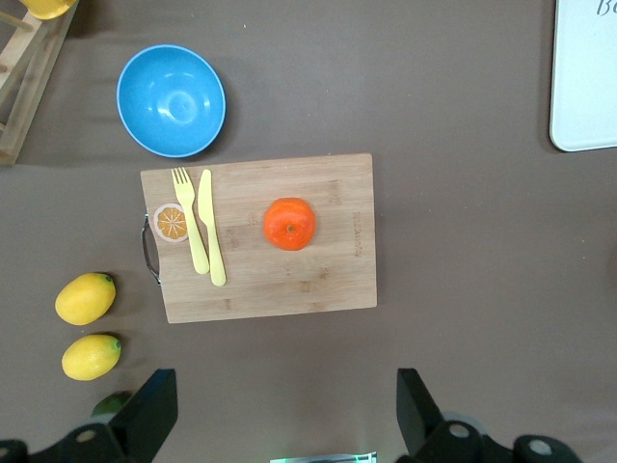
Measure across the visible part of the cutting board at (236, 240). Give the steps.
Physical span: about 32.6 cm
Endpoints: (156, 246), (374, 230)
Span in the image = sqrt((374 - 156)^2 + (246 - 230)^2) = 219 px
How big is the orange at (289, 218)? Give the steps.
Physical span: about 7.0 cm
Endpoints: (289, 198), (289, 250)
Span in the image = 250 - 198 = 52 px
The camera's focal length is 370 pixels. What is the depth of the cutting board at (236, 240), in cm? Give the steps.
Distance = focal length * physical span / span in the image = 370 * 32.6 / 219 = 55.1 cm
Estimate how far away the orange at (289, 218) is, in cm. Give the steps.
Distance = focal length * physical span / span in the image = 370 * 7.0 / 52 = 49.8 cm
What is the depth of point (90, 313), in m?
0.535
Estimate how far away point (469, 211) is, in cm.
57.3
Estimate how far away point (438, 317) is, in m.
0.614
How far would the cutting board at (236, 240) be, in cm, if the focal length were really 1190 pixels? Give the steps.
Distance = focal length * physical span / span in the image = 1190 * 32.6 / 219 = 177.1 cm
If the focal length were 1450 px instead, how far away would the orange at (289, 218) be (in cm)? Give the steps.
Distance = focal length * physical span / span in the image = 1450 * 7.0 / 52 = 195.2 cm
